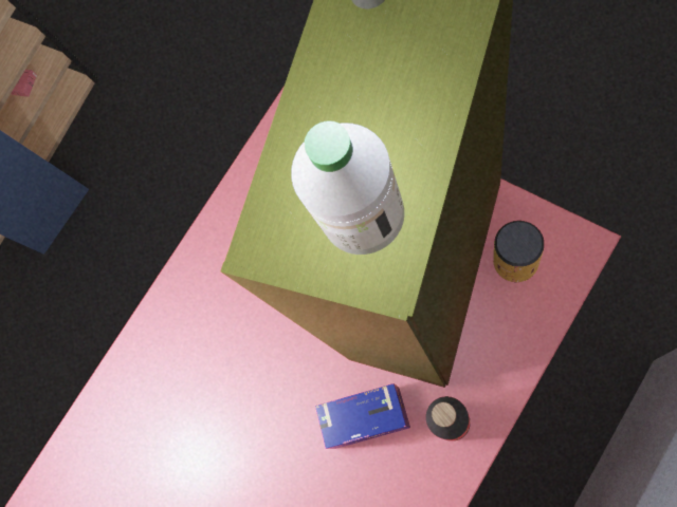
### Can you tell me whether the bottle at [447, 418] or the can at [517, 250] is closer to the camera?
bottle

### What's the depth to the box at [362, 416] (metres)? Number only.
1.054

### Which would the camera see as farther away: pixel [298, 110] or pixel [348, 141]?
pixel [298, 110]

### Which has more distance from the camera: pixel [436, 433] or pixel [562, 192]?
pixel [562, 192]

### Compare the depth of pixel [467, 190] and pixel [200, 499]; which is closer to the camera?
pixel [467, 190]

